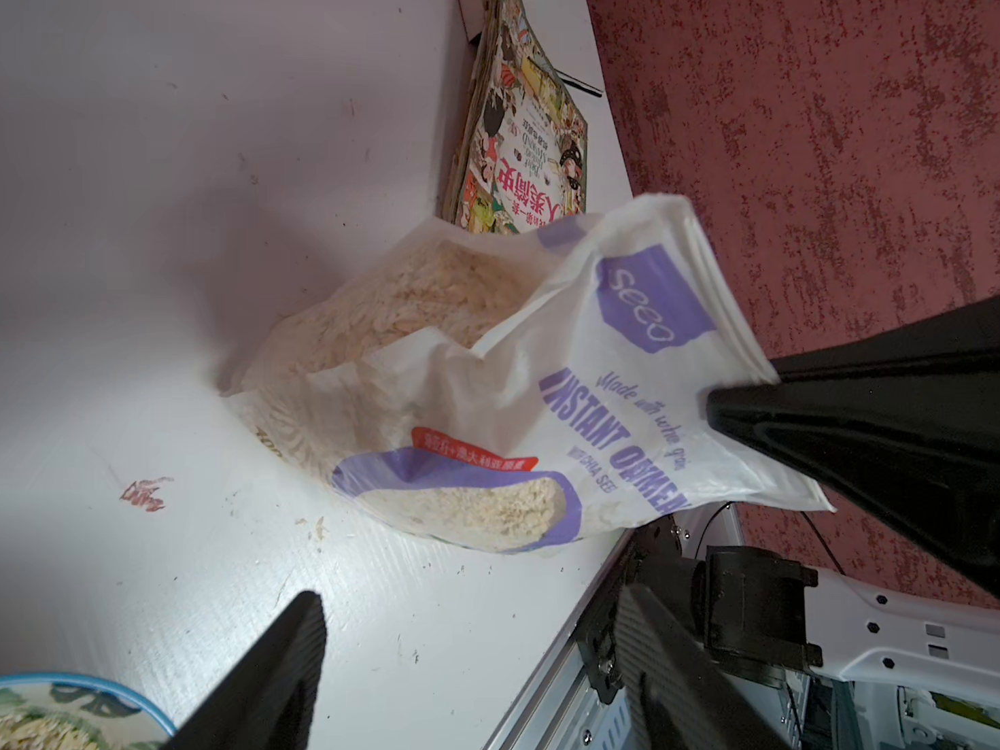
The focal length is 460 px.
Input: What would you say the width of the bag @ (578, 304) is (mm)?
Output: I'd say 101mm.
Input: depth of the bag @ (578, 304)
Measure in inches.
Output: 4.5in, roughly.
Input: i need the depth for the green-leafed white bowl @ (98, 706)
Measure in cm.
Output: Around 13.5cm.
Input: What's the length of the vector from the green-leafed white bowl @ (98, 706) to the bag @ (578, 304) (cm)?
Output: My estimate is 17.6cm.
